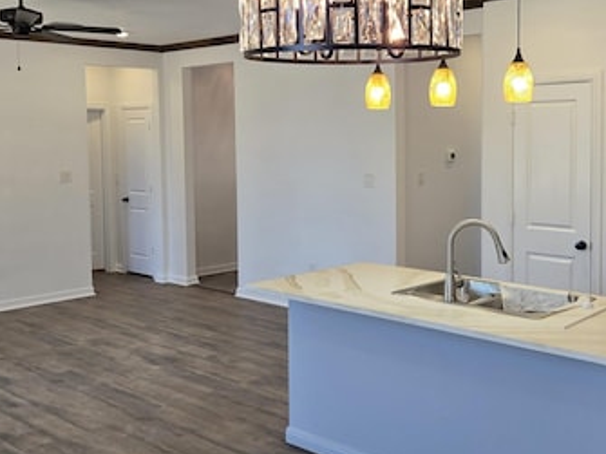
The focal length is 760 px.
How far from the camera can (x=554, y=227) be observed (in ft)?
16.4

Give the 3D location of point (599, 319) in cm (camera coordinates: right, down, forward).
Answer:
(119, 37, 298)

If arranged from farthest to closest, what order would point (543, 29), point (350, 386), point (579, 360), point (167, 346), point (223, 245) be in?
point (223, 245) → point (167, 346) → point (543, 29) → point (350, 386) → point (579, 360)

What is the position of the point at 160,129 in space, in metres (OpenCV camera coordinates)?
(-1.56, -1.09, 8.48)

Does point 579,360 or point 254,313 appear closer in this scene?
point 579,360

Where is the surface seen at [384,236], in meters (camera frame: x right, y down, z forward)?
(0.68, 0.07, 6.22)

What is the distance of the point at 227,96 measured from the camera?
352 inches

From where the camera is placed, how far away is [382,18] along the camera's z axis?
1.72m

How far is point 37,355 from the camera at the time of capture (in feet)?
19.5

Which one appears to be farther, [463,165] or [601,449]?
[463,165]

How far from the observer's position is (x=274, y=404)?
4.66 metres

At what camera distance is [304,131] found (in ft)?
22.5

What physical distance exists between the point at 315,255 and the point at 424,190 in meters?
1.19

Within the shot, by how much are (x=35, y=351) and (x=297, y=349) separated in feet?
9.37

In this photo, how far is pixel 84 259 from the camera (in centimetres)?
807

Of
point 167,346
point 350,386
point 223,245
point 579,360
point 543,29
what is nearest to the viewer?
point 579,360

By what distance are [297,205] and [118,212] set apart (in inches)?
126

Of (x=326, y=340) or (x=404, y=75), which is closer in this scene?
(x=326, y=340)

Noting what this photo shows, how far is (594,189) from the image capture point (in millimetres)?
4721

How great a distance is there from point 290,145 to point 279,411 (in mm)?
3071

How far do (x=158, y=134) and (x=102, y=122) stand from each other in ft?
3.78

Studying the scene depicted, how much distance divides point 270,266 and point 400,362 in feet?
12.9

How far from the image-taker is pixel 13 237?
24.8 ft
